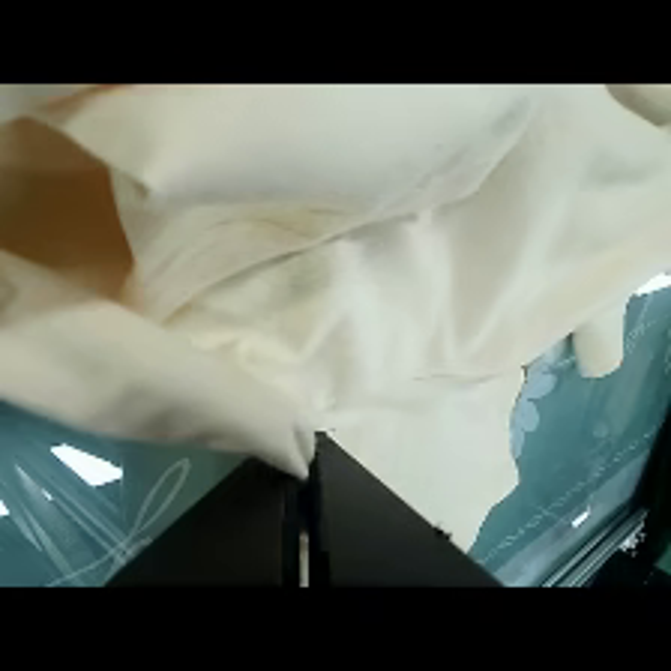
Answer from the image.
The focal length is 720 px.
The point at 534,480 lies at roughly 431 mm from the camera.
The point at 639,465 is farther from the camera than the point at 639,292 by 153 mm.
The straight-line distance between the point at 37,226 and the point at 639,468 is 594 mm.
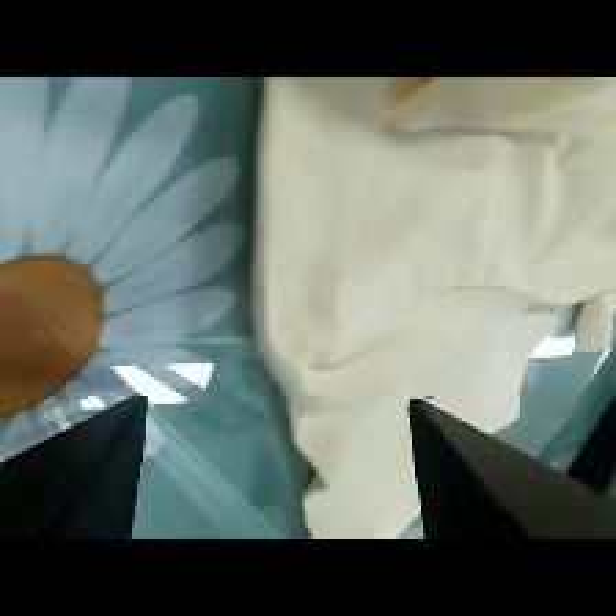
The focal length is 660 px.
The point at 144,130 lies at roughly 145 mm from the camera.
The point at 562,312 is farther from the camera than the point at 105,166 by 278 mm.
The straight-line distance between the point at 606,306 and the point at 523,147 is 256 mm.
